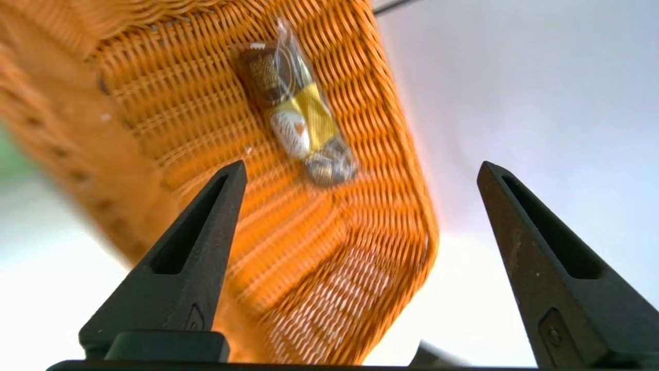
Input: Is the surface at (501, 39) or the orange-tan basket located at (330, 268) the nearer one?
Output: surface at (501, 39)
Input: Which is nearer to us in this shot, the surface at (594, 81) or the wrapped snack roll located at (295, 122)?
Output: surface at (594, 81)
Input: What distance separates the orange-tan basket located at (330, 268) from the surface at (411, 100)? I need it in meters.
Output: 0.161
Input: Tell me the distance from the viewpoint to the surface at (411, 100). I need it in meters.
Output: 0.255
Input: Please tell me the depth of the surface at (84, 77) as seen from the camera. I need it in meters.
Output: 0.179
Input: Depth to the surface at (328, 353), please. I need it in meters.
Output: 0.244
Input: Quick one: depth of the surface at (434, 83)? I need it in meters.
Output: 0.235
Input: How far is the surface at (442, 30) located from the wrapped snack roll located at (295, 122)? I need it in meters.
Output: 0.114
